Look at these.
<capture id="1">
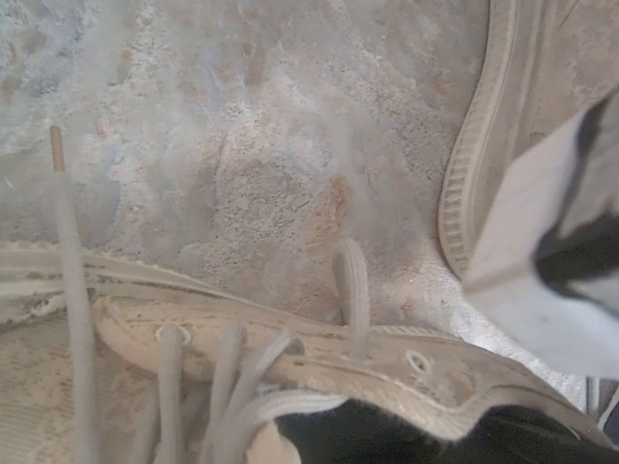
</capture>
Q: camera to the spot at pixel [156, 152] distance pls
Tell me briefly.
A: 16.6 cm from the camera.
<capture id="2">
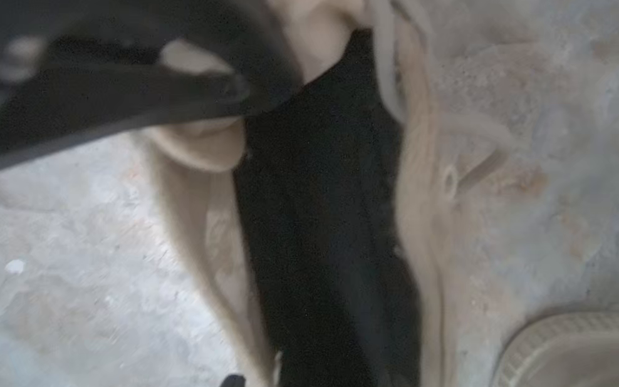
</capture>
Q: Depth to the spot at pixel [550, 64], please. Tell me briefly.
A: About 17.7 cm.
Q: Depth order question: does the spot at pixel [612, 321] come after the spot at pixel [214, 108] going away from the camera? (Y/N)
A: Y
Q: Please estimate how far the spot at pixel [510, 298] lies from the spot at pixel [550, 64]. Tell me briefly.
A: About 9.7 cm.
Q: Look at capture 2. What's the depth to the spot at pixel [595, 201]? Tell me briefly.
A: Depth: 18.4 cm.
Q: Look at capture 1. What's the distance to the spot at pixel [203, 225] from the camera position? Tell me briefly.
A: Roughly 17.2 cm from the viewpoint.
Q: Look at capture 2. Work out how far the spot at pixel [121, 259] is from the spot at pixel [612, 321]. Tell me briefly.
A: Best guess: 21.7 cm.
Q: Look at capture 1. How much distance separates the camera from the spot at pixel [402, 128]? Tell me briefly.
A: Maybe 21.3 cm.
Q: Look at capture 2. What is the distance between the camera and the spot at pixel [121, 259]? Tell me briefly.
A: Looks like 20.5 cm.
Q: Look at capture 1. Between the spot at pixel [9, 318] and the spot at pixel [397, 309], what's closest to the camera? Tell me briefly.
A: That would be the spot at pixel [9, 318].
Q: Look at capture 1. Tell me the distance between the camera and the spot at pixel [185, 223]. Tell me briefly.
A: Estimated at 16.9 cm.
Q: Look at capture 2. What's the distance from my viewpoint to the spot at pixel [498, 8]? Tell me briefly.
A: The camera is 17.6 cm from the spot at pixel [498, 8].
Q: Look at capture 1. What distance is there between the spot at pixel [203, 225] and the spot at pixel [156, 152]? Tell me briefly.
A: Close to 3.0 cm.
